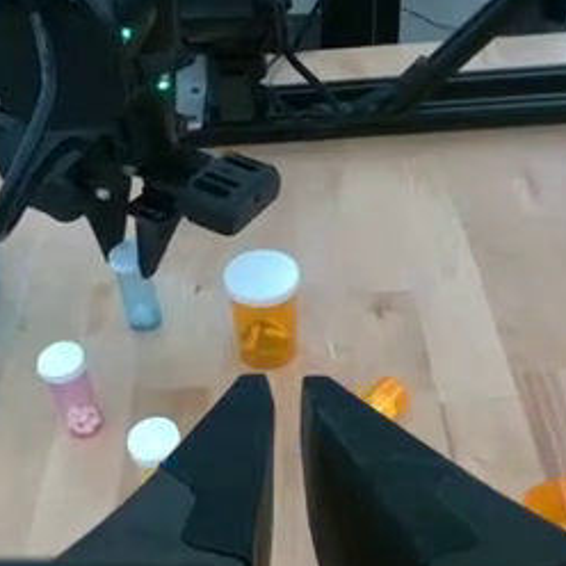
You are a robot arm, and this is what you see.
> Sweeping your eyes across the image from left to right, which do you reach first, the white cap seen at 263,272 or the small pinkish bottle seen at 60,364?
the small pinkish bottle
> If a cloth is pulled across the picture starting from the right edge, which gets covered first: the white cap seen at 263,272 or the small pinkish bottle seen at 60,364?
the white cap
> Trimming the image from the bottom edge upward, which of the white cap seen at 263,272 or the small pinkish bottle seen at 60,364 stays visible longer?
the white cap
